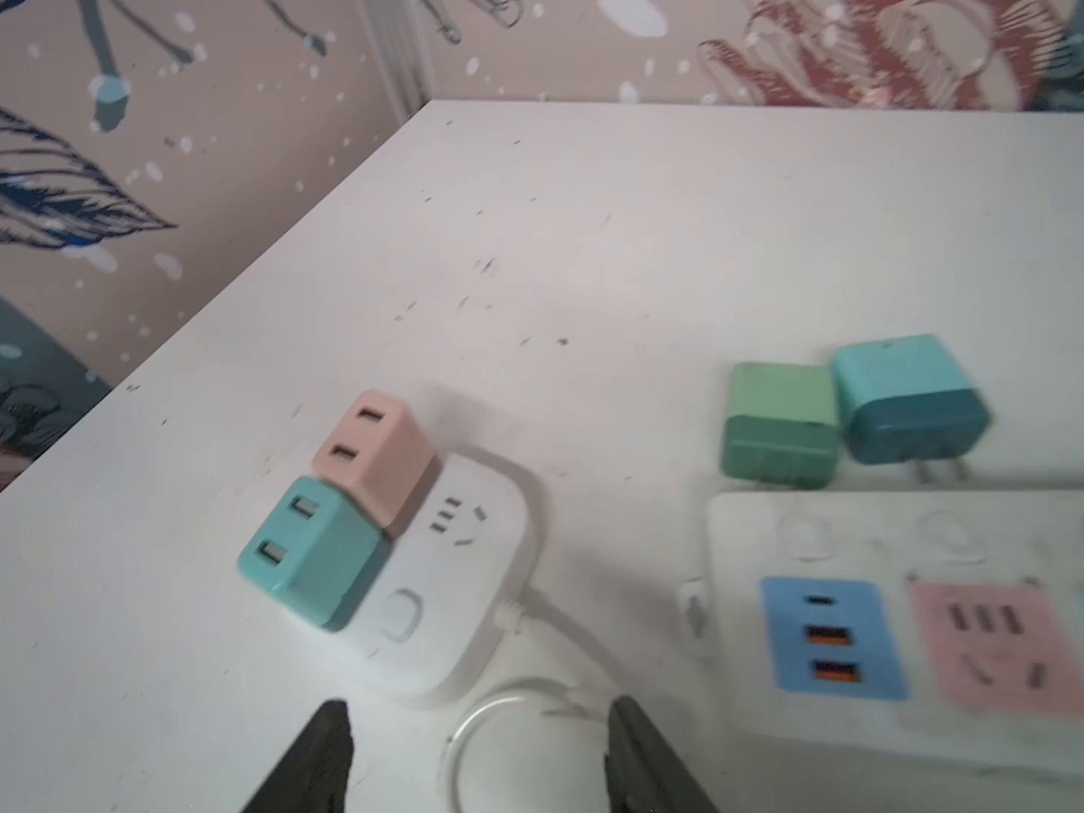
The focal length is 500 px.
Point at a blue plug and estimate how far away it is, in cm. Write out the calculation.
Pixel: (906, 399)
Opposite edges: (903, 338), (920, 459)
Apparent size = sqrt((920 - 903)^2 + (459 - 338)^2) = 122 px
Real size ≈ 4.8 cm
Distance = focal length * real size / apparent size = 500 * 4.8 / 122 = 19.7 cm
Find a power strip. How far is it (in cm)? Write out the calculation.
Pixel: (956, 626)
Opposite edges: (948, 491), (948, 761)
Apparent size = 761 - 491 = 270 px
Real size ≈ 8.0 cm
Distance = focal length * real size / apparent size = 500 * 8.0 / 270 = 14.8 cm
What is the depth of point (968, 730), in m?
0.136
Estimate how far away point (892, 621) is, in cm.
15.4
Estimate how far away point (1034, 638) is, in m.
0.143
